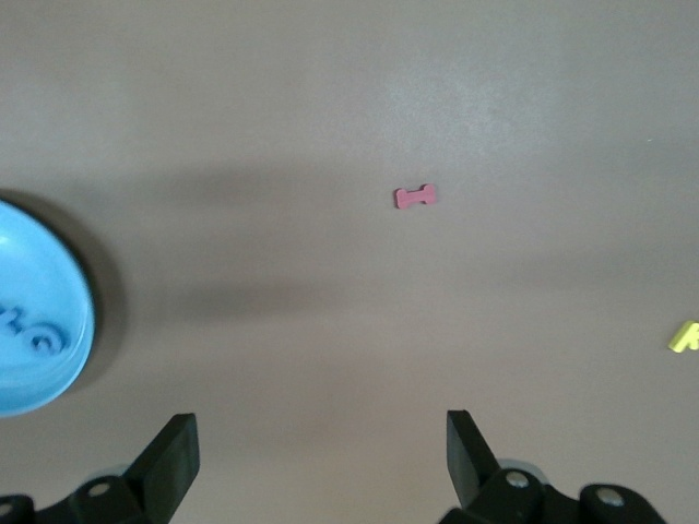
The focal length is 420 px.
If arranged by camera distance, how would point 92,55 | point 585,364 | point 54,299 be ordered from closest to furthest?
point 92,55
point 54,299
point 585,364

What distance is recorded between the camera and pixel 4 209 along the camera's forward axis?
1.100ft

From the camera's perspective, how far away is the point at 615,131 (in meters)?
0.35

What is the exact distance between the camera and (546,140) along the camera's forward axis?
35.5 cm

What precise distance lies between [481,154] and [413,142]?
0.06 meters

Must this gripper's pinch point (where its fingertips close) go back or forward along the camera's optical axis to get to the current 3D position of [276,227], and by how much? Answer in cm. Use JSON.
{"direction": "forward", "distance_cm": 20.3}

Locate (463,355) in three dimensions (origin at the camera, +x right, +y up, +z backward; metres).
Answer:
(0.107, -0.088, -0.404)

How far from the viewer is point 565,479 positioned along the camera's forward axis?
0.45 meters

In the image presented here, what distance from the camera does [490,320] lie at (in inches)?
15.58

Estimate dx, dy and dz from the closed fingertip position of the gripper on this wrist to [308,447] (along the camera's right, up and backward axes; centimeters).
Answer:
(-3.3, -12.5, -26.1)

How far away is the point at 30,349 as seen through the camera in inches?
14.78

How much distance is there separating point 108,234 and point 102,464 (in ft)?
0.79

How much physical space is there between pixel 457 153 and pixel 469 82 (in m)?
0.06

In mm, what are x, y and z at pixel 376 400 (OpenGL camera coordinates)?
(24, -134, -414)

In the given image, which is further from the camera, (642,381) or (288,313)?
(642,381)

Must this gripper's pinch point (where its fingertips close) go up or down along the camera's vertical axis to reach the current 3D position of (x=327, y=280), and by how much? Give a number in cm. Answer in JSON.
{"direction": "up", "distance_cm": 4.5}

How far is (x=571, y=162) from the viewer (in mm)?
360

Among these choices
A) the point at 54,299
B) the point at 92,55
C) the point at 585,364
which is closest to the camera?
the point at 92,55

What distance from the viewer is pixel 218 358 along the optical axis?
1.302 feet

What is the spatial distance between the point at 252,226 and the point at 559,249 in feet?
0.90

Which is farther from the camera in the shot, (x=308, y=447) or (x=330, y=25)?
(x=308, y=447)

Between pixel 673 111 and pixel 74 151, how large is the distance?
0.50m

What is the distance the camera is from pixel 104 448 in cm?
41.8

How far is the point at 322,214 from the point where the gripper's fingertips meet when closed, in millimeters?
226

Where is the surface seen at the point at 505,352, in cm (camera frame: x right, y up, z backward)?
(14.7, -8.5, -40.5)

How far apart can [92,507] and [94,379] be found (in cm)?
35.8

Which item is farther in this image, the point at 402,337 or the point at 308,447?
the point at 308,447
